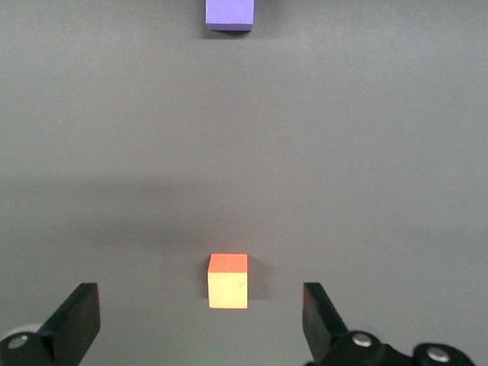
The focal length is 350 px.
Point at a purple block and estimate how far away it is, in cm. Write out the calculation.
Location: (229, 4)
Edge pixels: (206, 2), (253, 2)
Span in pixels = 253 − 206 = 47 px
Real span ≈ 6.1 cm
Depth = focal length × real span ÷ span in pixels = 350 × 6.1 ÷ 47 = 45.4 cm
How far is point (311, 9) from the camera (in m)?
0.491
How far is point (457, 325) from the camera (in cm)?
59.1
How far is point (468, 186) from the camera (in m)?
0.534
